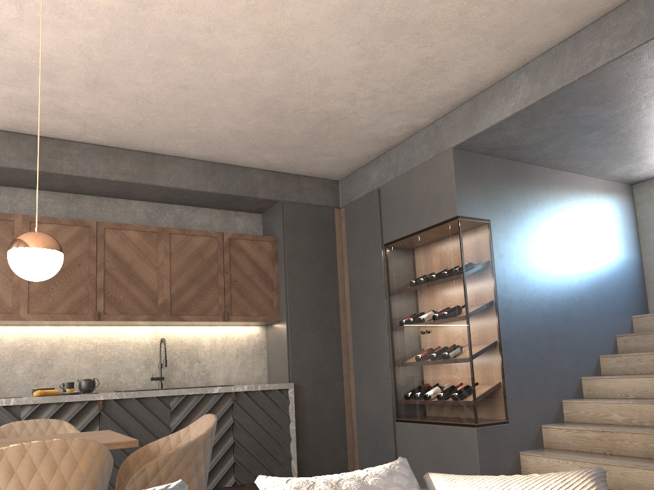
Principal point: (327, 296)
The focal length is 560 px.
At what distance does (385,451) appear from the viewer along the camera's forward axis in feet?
16.8

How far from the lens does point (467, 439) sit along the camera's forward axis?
4269 mm

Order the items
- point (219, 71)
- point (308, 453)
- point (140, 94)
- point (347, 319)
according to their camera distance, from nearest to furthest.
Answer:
point (219, 71) → point (140, 94) → point (308, 453) → point (347, 319)

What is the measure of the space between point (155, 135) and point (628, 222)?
453cm

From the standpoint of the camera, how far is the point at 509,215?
15.5 ft

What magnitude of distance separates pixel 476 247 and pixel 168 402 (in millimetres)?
2824

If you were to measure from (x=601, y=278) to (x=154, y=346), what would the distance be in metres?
4.20

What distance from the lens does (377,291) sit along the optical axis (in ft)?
17.4

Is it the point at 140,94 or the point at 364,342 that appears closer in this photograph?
the point at 140,94

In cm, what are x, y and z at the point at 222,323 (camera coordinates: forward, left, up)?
(547, 101, -26)

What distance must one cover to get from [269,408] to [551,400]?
244 centimetres

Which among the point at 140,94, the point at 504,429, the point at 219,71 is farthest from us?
the point at 504,429

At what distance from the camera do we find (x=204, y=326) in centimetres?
555

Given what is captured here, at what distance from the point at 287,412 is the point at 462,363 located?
5.76ft

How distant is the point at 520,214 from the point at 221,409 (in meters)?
3.07

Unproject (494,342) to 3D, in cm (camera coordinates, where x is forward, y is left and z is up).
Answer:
(441, -131, -36)

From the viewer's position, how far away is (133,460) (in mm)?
2948

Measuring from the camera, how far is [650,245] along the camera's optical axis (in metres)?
5.53

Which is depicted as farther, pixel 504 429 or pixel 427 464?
pixel 427 464

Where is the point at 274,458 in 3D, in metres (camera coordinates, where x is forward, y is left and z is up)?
(5.09, 0.48, -1.46)

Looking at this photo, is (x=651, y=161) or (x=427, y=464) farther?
(x=651, y=161)

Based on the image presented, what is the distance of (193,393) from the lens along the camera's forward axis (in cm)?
480

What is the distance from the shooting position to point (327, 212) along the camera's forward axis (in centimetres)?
585
